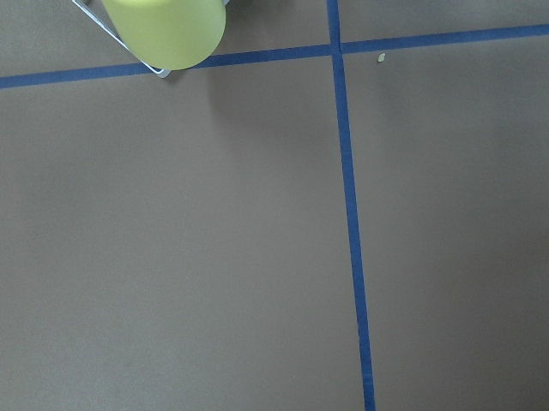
For my depth test, please say which of pixel (295,294) and pixel (203,48) is the farther object.
[1] pixel (295,294)
[2] pixel (203,48)
1
